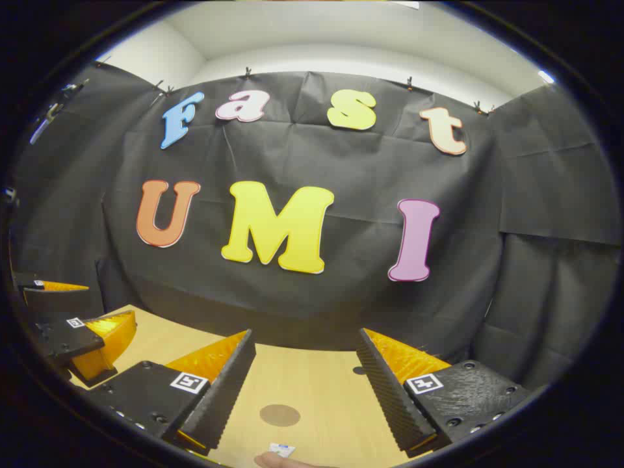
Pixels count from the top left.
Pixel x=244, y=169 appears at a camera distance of 28 inches.
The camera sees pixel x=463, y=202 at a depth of 25 inches.
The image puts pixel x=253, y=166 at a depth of 28 inches.
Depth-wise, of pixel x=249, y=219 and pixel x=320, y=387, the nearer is pixel x=320, y=387.
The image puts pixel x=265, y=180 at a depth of 27 inches.
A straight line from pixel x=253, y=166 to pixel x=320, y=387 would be 33 inches long.
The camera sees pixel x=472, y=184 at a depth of 25 inches.
